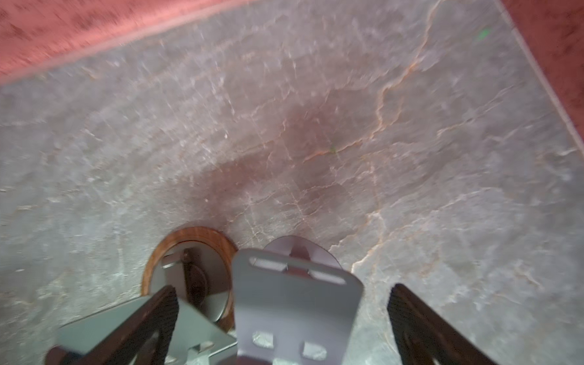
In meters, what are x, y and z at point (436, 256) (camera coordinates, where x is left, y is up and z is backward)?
(-0.118, -0.056, -0.191)

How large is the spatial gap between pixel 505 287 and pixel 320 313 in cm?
17.3

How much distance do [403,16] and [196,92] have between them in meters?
0.230

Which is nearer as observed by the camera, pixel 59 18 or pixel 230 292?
pixel 230 292

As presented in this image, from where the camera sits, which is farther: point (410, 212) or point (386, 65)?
point (386, 65)

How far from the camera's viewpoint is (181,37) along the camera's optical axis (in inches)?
9.47

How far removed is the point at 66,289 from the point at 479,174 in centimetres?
38.8

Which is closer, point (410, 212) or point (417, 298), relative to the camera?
point (417, 298)

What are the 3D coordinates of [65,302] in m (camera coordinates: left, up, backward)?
(0.212, -0.105, -0.198)

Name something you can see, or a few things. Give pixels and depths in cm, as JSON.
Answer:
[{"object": "empty grey stand", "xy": [296, 299], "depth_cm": 10.4}]

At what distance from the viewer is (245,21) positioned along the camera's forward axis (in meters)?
0.240

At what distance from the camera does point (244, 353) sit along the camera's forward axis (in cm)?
13.0

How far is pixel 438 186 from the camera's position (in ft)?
0.655

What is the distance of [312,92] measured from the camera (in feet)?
0.723

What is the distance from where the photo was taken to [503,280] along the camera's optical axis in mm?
186

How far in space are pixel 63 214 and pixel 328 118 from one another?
0.281 metres

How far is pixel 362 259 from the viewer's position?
193 millimetres

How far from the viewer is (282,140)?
214 mm
